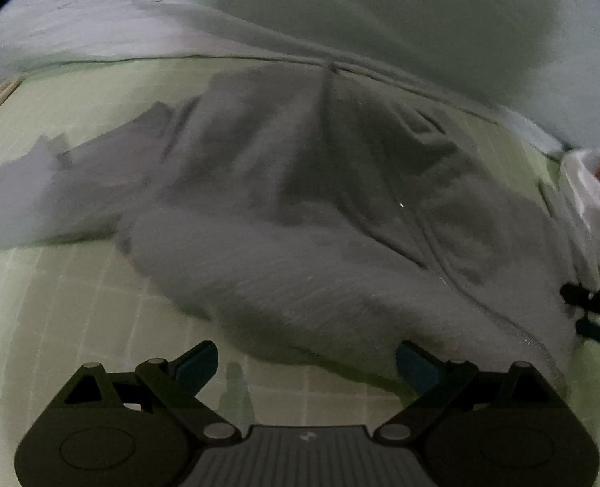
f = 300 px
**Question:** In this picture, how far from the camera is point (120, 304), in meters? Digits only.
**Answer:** 0.171

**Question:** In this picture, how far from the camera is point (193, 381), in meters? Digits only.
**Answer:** 0.101

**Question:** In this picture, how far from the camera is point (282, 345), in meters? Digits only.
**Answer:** 0.167

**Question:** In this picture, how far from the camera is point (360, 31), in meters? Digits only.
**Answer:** 0.334

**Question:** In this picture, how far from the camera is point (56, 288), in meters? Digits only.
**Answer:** 0.166

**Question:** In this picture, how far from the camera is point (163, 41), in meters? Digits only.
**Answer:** 0.338

